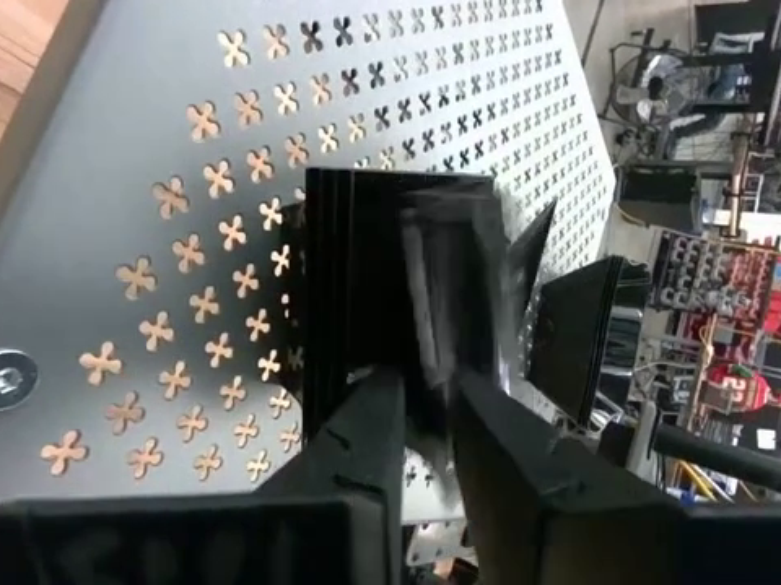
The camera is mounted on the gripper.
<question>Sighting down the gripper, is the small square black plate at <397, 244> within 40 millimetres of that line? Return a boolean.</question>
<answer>True</answer>
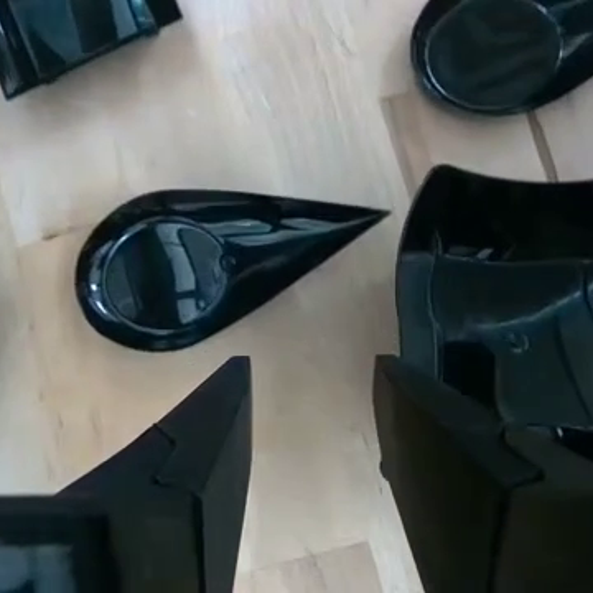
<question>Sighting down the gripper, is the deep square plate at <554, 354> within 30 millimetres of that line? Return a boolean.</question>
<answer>False</answer>
